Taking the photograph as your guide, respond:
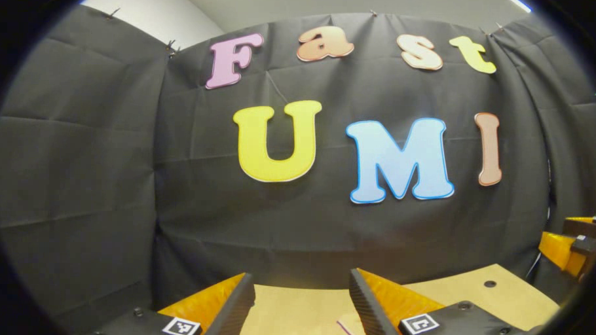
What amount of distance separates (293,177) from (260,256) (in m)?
0.382

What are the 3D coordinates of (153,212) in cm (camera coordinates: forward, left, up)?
(86.4, 74.1, -25.2)

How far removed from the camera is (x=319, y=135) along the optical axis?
2.663 feet

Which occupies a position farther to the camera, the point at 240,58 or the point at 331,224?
the point at 240,58

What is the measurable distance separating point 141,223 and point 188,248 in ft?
0.892

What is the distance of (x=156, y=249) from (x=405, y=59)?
1.639 metres

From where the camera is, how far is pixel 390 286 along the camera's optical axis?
0.105 meters

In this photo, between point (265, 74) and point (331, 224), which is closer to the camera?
point (331, 224)

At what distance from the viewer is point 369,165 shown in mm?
730

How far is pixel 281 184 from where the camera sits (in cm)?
79.3

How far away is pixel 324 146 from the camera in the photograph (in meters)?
0.793

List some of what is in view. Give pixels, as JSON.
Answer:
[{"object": "worktop", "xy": [497, 298]}, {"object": "black cloth wall", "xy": [78, 154]}]

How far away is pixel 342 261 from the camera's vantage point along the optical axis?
2.240ft

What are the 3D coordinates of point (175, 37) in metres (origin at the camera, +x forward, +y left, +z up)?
(1.627, 1.380, 1.700)

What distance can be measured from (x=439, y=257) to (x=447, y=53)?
1138mm

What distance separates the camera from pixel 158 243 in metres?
0.837

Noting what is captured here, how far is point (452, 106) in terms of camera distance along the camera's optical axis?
70.4 cm

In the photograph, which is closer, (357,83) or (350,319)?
(350,319)
